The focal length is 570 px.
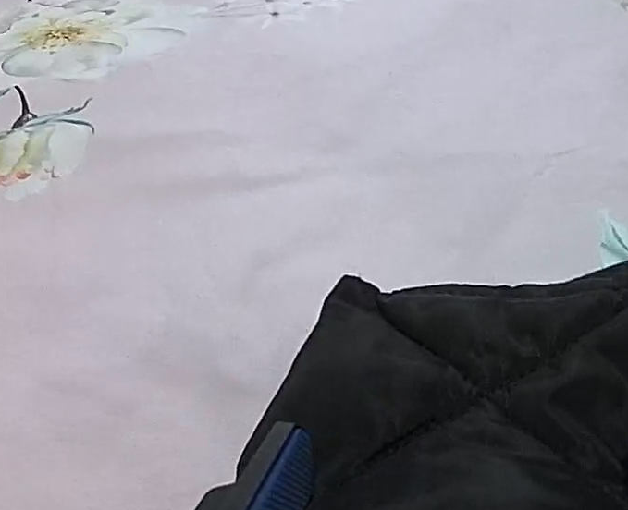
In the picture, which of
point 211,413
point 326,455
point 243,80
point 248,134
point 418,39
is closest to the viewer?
point 326,455

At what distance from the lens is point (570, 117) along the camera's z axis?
30.2cm

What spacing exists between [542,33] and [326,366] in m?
0.382

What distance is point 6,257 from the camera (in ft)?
0.723

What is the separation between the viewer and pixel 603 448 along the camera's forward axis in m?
0.109

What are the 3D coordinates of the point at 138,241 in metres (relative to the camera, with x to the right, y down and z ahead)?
(-0.074, -0.006, 0.229)

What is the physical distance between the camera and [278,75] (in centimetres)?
33.8

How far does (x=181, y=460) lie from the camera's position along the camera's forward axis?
0.158 meters

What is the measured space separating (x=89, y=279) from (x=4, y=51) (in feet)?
0.891

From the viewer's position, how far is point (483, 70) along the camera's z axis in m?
0.347

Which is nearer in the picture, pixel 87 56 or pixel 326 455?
pixel 326 455

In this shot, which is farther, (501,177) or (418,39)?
(418,39)

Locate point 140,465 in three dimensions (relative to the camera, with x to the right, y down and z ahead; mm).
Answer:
(-55, 61, 158)

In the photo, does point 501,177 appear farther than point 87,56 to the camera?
No

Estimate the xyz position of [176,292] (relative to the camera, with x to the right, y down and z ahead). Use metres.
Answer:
(-0.052, 0.013, 0.208)

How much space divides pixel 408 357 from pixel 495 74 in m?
0.268

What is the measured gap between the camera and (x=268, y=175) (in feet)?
0.860

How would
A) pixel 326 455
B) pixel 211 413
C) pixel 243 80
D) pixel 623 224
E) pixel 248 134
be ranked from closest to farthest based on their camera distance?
1. pixel 326 455
2. pixel 211 413
3. pixel 623 224
4. pixel 248 134
5. pixel 243 80

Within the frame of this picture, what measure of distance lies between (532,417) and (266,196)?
6.35 inches

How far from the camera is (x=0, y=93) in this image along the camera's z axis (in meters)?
0.320

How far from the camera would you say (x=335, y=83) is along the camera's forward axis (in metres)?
0.329

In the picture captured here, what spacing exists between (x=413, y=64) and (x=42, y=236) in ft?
0.809

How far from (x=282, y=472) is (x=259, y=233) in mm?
139
